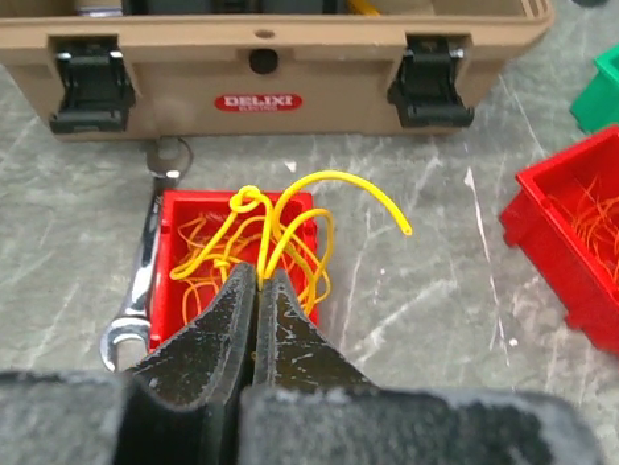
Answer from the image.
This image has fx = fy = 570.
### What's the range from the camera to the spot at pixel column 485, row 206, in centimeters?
56.0

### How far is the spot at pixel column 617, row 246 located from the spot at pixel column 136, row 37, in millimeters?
454

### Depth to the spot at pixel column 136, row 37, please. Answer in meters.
0.394

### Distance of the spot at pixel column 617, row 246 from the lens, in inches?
21.0

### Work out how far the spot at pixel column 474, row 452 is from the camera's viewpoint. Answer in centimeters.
3.2

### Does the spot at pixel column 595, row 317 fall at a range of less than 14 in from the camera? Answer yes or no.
No.

